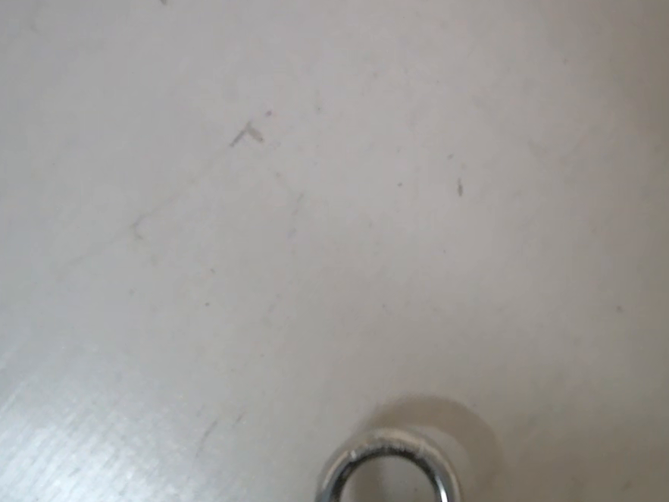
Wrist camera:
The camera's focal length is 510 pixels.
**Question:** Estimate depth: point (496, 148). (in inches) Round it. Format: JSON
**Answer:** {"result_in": 4}

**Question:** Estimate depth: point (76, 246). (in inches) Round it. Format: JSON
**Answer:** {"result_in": 4}

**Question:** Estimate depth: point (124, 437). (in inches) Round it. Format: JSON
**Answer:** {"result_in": 4}

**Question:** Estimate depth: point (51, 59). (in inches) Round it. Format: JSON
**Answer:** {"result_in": 4}

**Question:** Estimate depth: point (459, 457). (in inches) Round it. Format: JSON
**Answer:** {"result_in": 4}

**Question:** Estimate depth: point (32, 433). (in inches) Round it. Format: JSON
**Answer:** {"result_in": 4}

